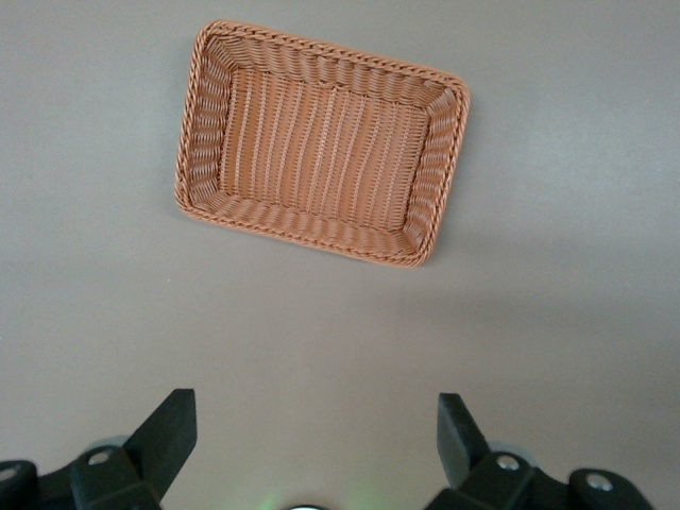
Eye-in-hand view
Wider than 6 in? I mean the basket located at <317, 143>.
Yep.
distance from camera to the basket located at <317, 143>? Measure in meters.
0.572
